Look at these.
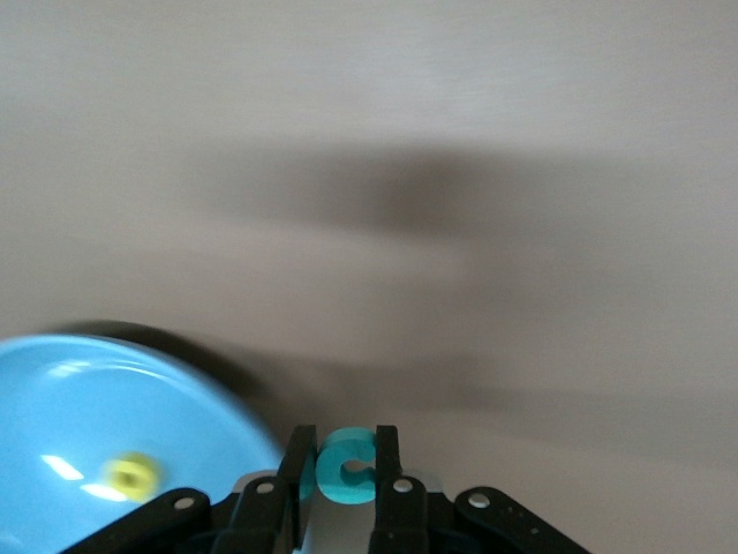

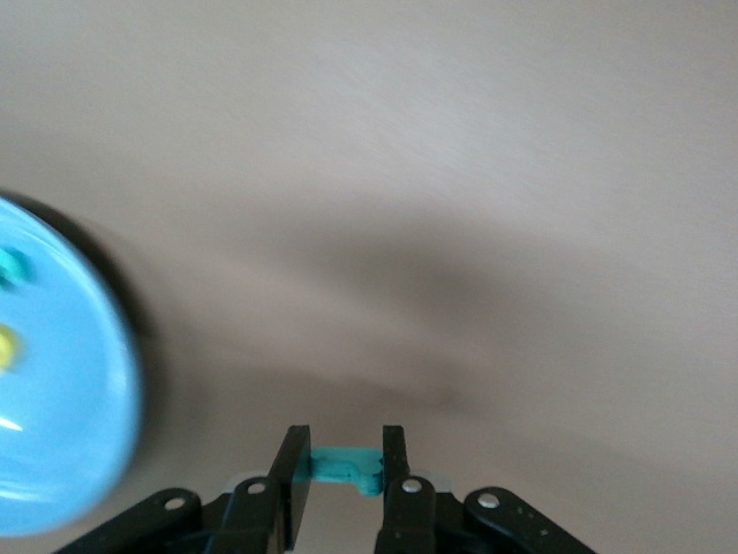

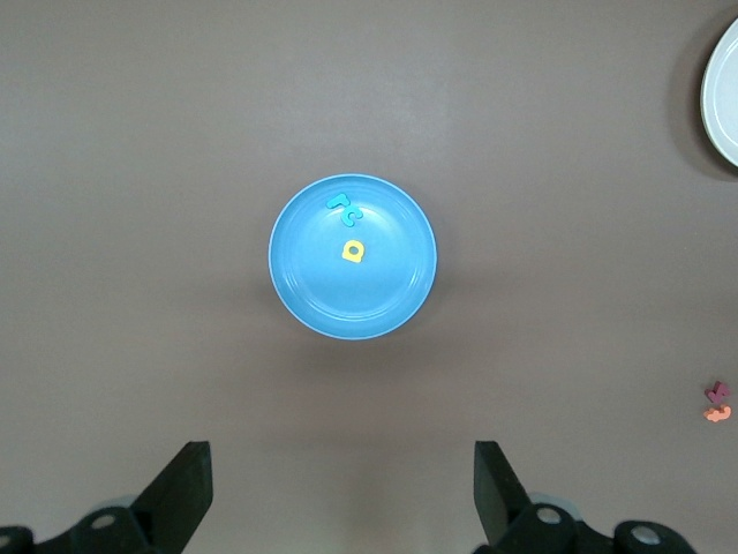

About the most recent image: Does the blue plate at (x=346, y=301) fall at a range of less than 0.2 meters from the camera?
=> nope
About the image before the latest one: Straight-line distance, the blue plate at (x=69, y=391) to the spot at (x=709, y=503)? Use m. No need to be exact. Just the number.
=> 0.35
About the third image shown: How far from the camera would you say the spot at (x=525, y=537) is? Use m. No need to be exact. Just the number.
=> 0.10
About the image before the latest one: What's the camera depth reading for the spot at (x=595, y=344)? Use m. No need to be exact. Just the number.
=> 0.22
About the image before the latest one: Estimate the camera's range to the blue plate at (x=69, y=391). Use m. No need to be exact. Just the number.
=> 0.25
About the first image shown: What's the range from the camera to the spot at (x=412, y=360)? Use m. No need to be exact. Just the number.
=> 0.21
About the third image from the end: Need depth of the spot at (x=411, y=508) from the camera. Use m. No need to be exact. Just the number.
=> 0.11
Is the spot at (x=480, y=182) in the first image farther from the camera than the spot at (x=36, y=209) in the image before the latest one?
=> nope
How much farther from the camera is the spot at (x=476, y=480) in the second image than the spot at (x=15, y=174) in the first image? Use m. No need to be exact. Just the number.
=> 0.04
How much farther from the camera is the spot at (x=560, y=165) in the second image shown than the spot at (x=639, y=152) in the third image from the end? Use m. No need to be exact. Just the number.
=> 0.03
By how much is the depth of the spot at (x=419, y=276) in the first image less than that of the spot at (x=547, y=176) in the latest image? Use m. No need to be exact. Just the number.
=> 0.34
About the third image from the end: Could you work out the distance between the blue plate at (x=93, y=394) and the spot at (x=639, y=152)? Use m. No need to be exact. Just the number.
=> 0.27
